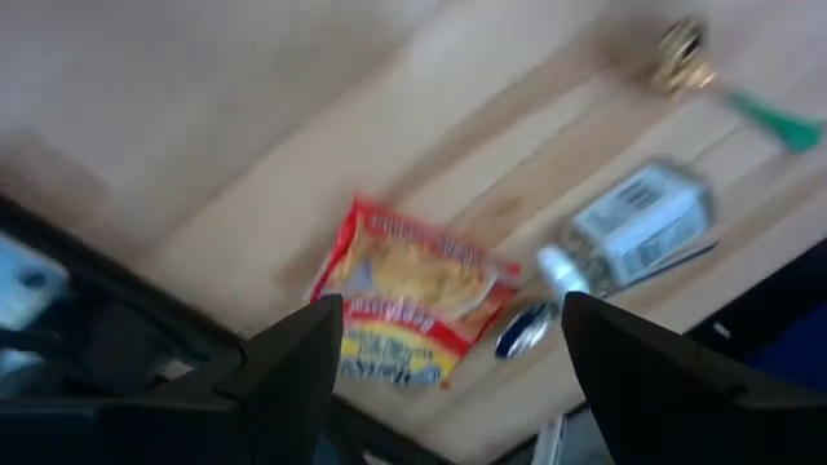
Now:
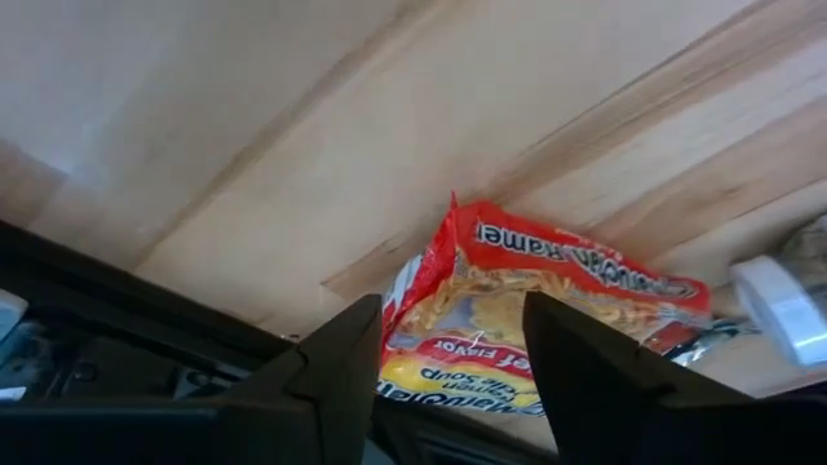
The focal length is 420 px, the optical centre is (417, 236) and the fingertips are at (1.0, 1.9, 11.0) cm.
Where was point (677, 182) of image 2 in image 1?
[487, 194]
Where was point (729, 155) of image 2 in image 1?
[509, 177]
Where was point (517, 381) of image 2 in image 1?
[409, 338]
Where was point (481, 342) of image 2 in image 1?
[379, 298]
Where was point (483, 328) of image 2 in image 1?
[380, 285]
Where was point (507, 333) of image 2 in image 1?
[395, 289]
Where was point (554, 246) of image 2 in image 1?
[422, 233]
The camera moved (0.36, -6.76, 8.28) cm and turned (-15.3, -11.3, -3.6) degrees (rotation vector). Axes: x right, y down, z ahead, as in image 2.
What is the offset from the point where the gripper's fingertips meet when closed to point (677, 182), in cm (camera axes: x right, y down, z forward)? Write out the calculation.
In image 1: (487, 194)
Lens distortion: small
With the camera's turn undone = (487, 194) rotated by (15.3, 11.3, 3.6) degrees = (591, 76)
Shift in y = 76 - 182 = -106 px
Pixels from centre = 76 - 236 = -160 px
Depth = (focal length · move down - pixels from centre · move ahead) / shift = (420 · (-6.76) - (-160) · 8.28) / (-106) = (-2839.2 - (-1324.8)) / (-106) = -1514.4 / (-106) = 14.3 cm
Right of the camera ≈ 9.0 cm
Down from the camera ≈ -1.8 cm
Offset = (right, down, depth) - fingertips = (9.0, -1.8, 14.3) - (1.0, 1.9, 11.0) = (8.0, -3.7, 3.3) cm
Would the fingertips close on that exact spot? no
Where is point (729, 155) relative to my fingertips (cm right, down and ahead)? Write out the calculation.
In image 1: (509, 177)
Lens distortion: small
With the camera's turn undone = (509, 177) rotated by (15.3, 11.3, 3.6) degrees = (621, 56)
Shift in x = 621 - 729 = -108 px
Pixels from centre = 621 - 417 = 204 px
Depth = (focal length · move right - pixels from centre · move ahead) / shift = (420 · 0.36 - 204 · 8.28) / (-108) = (151.2 - 1689.12) / (-108) = -1537.92 / (-108) = 14.2 cm
Right of the camera ≈ 10.7 cm
Down from the camera ≈ -2.8 cm
Offset = (right, down, depth) - fingertips = (10.7, -2.8, 14.2) - (1.0, 1.9, 11.0) = (9.7, -4.7, 3.2) cm
Would the fingertips close on that exact spot? no
